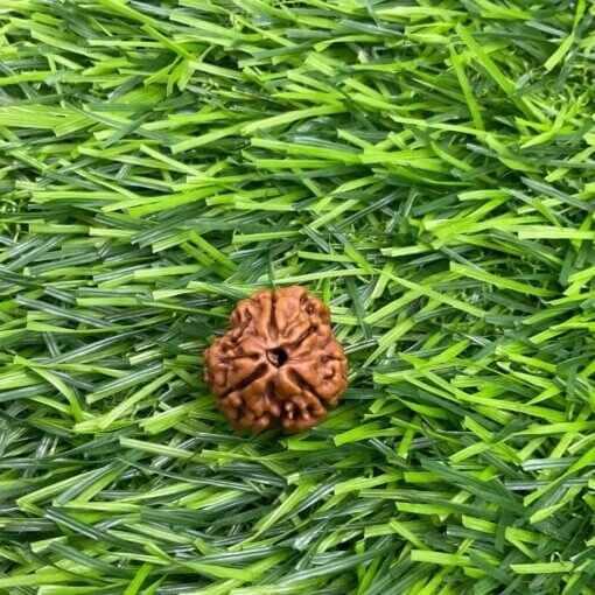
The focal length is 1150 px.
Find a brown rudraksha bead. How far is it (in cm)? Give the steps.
Pixel: (277, 362)
Opposite edges: (247, 427), (307, 293)
Apparent size = √((307 - 247)² + (427 - 293)²) = 147 px
Actual size ≈ 2.2 cm
Distance from the camera = focal length × actual size / apparent size = 1150 × 2.2 / 147 = 17.2 cm
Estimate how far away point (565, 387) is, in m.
0.177
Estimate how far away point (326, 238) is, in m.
0.184
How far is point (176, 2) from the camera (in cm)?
18.9
